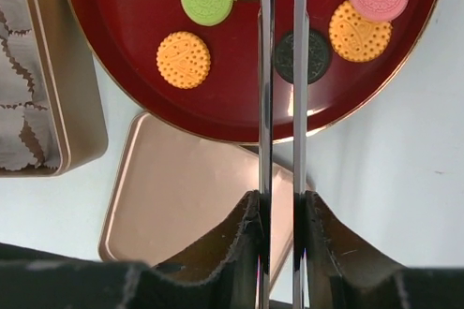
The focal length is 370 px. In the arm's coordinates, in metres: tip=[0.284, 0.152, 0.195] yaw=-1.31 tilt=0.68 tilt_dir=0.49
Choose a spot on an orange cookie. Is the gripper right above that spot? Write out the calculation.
Orange cookie: at (359, 38)
Going straight down, the gripper lands at: (319, 132)
Gap right in the image ≈ 0.029 m
Gap up in the image ≈ 0.072 m
Image right, in the arm's axes = (cos(yaw), sin(yaw)) = (cos(-1.31), sin(-1.31)) = (0.258, -0.966)
Image up, in the arm's axes = (-sin(yaw), cos(yaw)) = (0.966, 0.258)
Move = gap right * image right + gap up * image up = 0.029 * (0.258, -0.966) + 0.072 * (0.966, 0.258) = (0.077, -0.009) m
Target = tip + move = (0.284, 0.152) + (0.077, -0.009) = (0.361, 0.143) m
Distance to move = sqrt(0.077^2 + (-0.009)^2) = 0.078 m
Lined up (within 0.02 m)? 0.078 >= 0.02, so no
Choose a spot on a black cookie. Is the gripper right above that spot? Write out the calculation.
Black cookie: at (320, 50)
Going straight down, the gripper lands at: (319, 132)
Gap right in the image ≈ -0.001 m
Gap up in the image ≈ 0.065 m
Image right, in the arm's axes = (cos(yaw), sin(yaw)) = (cos(-1.31), sin(-1.31)) = (0.258, -0.966)
Image up, in the arm's axes = (-sin(yaw), cos(yaw)) = (0.966, 0.258)
Move = gap right * image right + gap up * image up = -0.001 * (0.258, -0.966) + 0.065 * (0.966, 0.258) = (0.063, 0.018) m
Target = tip + move = (0.284, 0.152) + (0.063, 0.018) = (0.347, 0.170) m
Distance to move = sqrt(0.063^2 + 0.018^2) = 0.066 m
Lined up (within 0.02 m)? 0.066 >= 0.02, so no
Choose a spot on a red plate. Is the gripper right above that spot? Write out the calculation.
Red plate: at (126, 26)
Going straight down, the gripper lands at: (319, 132)
Gap right in the image ≈ -0.174 m
Gap up in the image ≈ 0.089 m
Image right, in the arm's axes = (cos(yaw), sin(yaw)) = (cos(-1.31), sin(-1.31)) = (0.258, -0.966)
Image up, in the arm's axes = (-sin(yaw), cos(yaw)) = (0.966, 0.258)
Move = gap right * image right + gap up * image up = -0.174 * (0.258, -0.966) + 0.089 * (0.966, 0.258) = (0.041, 0.191) m
Target = tip + move = (0.284, 0.152) + (0.041, 0.191) = (0.325, 0.343) m
Distance to move = sqrt(0.041^2 + 0.191^2) = 0.195 m
Lined up (within 0.02 m)? 0.195 >= 0.02, so no
